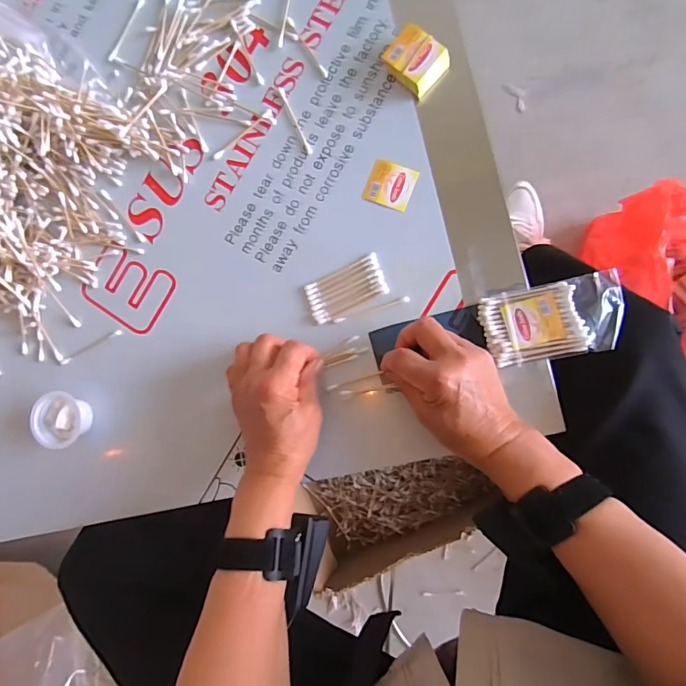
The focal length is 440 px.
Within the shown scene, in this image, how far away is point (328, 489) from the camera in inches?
32.99

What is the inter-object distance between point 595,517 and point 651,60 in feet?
3.036

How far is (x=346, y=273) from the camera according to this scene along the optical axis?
0.417m

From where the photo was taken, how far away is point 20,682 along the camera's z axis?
825 mm

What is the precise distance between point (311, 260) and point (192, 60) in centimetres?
24.1

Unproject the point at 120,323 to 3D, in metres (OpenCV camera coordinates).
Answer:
(-0.228, -0.020, 0.452)

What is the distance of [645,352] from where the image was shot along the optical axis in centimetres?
36.3

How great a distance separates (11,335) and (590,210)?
0.902 meters

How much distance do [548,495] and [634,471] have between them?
0.088 meters

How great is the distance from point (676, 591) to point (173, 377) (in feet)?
1.391

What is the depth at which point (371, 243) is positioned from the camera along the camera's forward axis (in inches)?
16.48

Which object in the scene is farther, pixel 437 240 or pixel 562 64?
pixel 562 64

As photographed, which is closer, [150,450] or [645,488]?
[645,488]

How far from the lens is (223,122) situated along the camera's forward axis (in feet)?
1.454

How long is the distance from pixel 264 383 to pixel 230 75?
1.045ft

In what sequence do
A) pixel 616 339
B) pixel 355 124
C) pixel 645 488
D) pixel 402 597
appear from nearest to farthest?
1. pixel 645 488
2. pixel 616 339
3. pixel 355 124
4. pixel 402 597

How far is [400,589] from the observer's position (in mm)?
834

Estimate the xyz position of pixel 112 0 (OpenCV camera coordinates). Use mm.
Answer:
(-245, -364, 470)

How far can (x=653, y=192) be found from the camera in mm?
588

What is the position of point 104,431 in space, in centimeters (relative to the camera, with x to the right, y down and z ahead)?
(-24.3, 9.0, 45.0)

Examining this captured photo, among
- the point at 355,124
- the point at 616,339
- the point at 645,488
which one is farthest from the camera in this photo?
the point at 355,124

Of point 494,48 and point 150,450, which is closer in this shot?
point 150,450

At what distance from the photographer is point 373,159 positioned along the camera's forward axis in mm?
419
